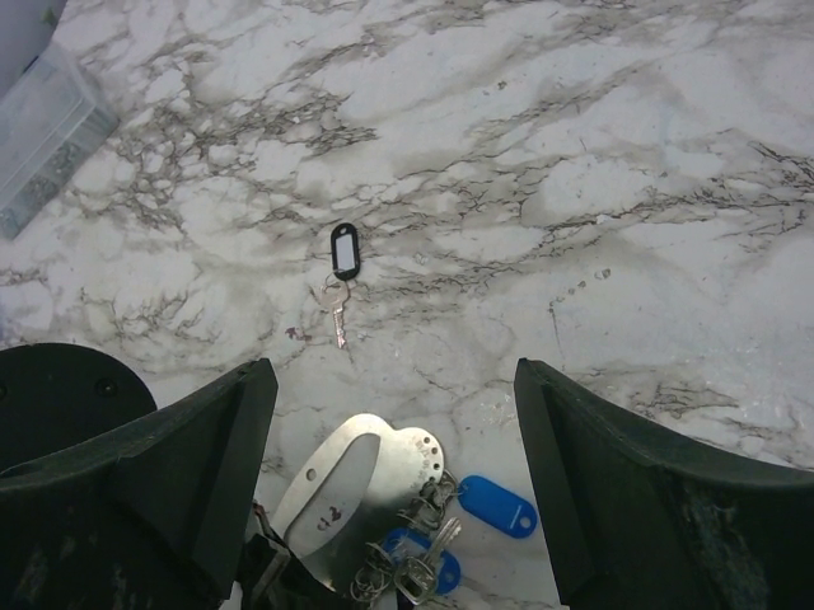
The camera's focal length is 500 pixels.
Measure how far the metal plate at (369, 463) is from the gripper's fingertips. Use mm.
200mm
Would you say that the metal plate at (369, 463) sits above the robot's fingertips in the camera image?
no
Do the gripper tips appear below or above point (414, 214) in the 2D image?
below
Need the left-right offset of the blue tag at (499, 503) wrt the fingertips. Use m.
right by 0.057m
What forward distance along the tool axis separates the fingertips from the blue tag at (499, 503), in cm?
1.9cm
